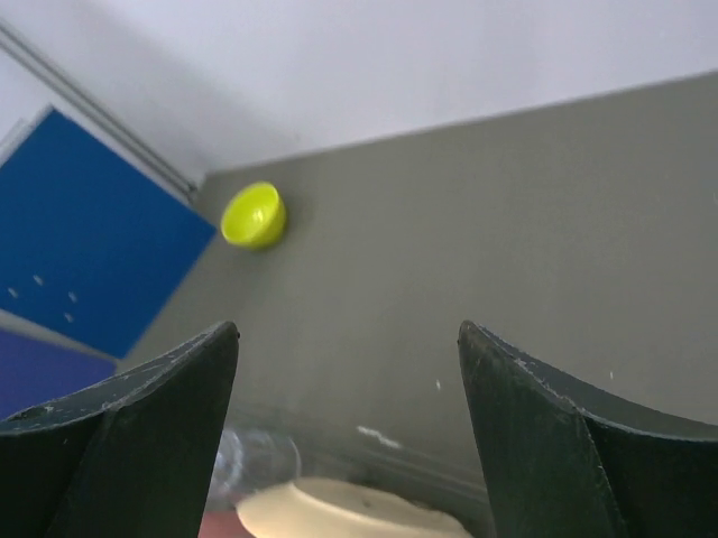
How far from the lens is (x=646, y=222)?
0.460m

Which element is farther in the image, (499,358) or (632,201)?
(632,201)

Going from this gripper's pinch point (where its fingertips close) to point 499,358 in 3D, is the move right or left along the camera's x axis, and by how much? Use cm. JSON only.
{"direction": "right", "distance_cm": 3.9}

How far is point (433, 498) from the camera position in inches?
16.81

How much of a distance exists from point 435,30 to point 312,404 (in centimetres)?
49.0

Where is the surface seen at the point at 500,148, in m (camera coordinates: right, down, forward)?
(0.195, -0.171, 0.601)

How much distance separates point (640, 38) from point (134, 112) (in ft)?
2.662

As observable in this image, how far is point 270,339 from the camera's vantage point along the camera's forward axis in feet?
2.052

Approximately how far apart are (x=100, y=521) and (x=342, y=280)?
1.795 feet

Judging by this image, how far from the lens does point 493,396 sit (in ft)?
0.372

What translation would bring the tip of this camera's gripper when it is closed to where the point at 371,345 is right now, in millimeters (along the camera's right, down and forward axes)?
(20, 70, 395)

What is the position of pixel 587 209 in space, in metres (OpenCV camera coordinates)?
(0.261, -0.073, 0.499)

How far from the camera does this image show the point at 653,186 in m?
0.476

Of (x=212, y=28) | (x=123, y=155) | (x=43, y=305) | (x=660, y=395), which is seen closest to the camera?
(x=660, y=395)

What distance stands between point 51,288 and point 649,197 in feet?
2.678

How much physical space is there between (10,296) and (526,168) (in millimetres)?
748

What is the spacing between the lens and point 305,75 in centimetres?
65.4

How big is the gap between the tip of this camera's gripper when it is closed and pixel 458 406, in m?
0.350

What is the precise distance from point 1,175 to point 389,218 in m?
0.536

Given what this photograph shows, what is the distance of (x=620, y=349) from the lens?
414 millimetres

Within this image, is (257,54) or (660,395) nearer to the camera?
(660,395)

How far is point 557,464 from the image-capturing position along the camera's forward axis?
78mm

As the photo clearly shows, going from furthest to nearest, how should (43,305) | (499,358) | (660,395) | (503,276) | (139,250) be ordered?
1. (139,250)
2. (43,305)
3. (503,276)
4. (660,395)
5. (499,358)

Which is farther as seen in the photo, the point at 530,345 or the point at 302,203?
the point at 302,203

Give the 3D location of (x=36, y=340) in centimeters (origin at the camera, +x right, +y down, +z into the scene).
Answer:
(-50.6, 10.6, 68.2)

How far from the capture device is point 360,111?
2.273ft

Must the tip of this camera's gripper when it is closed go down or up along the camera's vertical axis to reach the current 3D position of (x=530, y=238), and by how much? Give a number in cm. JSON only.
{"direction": "up", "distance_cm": 6.1}
